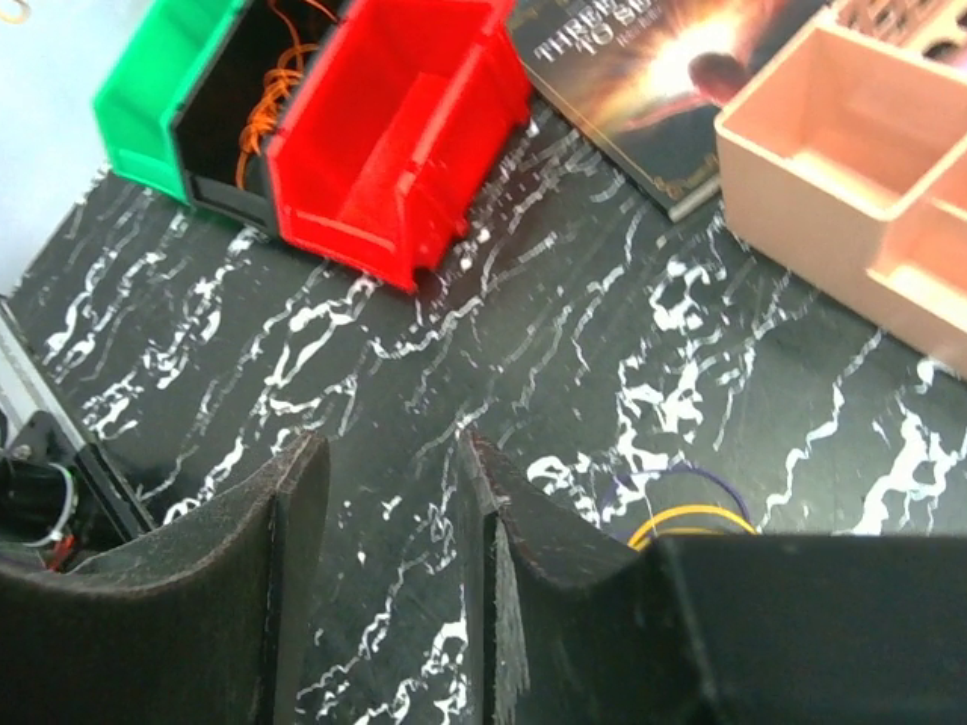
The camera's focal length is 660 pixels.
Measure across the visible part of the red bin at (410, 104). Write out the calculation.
Physical size ≈ 13.6 cm
Edges: (309, 72), (487, 171)
Size in the image = √((487 − 309)² + (171 − 72)²) = 204 px
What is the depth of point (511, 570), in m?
0.074
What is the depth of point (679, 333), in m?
0.355
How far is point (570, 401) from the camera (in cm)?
37.0
